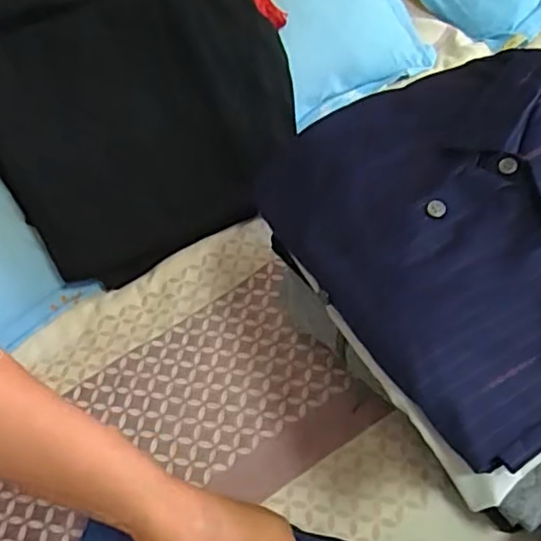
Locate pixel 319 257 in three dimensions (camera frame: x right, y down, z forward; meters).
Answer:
(0.033, -0.009, 0.404)

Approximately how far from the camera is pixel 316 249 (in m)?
0.410

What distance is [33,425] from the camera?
1.126 feet

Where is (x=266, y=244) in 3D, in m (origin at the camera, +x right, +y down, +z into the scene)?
(-0.003, -0.028, 0.657)

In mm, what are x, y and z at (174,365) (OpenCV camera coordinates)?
(-92, 91, 609)

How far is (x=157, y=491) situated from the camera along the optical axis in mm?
356

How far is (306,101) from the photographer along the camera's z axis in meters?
0.750

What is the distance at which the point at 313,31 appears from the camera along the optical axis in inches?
30.24

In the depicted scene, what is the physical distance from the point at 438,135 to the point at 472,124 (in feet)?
0.083

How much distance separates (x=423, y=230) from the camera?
37.9cm

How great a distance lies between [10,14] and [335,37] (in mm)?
375

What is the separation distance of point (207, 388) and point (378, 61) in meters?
0.464

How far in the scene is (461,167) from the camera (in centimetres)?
40.3

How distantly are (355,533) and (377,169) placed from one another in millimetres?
294

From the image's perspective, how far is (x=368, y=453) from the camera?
1.774 ft

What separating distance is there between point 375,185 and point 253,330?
244 mm

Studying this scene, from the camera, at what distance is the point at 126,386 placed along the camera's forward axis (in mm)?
599

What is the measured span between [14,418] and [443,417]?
0.227m
